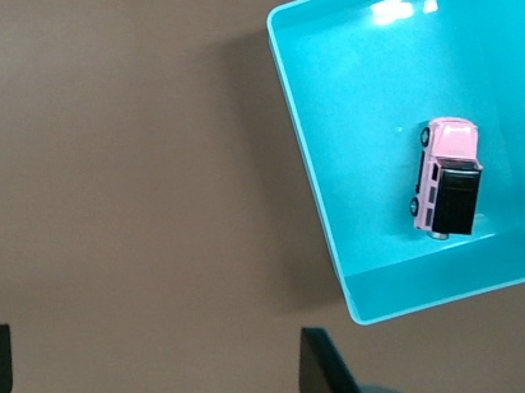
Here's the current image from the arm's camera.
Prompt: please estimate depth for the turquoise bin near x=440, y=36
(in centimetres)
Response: Approximately 54.1 cm.

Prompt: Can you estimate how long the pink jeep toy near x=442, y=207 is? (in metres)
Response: Best guess, 0.130 m.

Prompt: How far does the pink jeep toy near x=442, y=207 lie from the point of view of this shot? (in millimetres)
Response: The pink jeep toy near x=442, y=207 sits about 515 mm away.

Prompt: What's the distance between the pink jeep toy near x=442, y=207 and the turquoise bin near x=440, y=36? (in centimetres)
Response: Around 19.0 cm, point to point.

